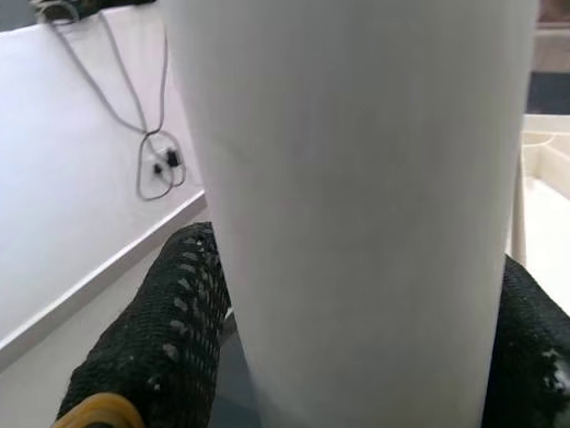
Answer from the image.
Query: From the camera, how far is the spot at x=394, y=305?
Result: Estimated at 0.053 m.
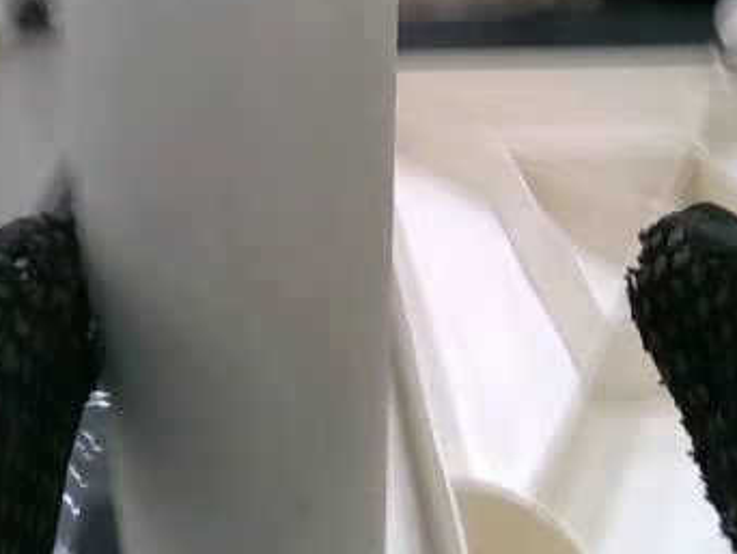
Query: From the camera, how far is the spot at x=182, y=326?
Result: Estimated at 0.086 m.
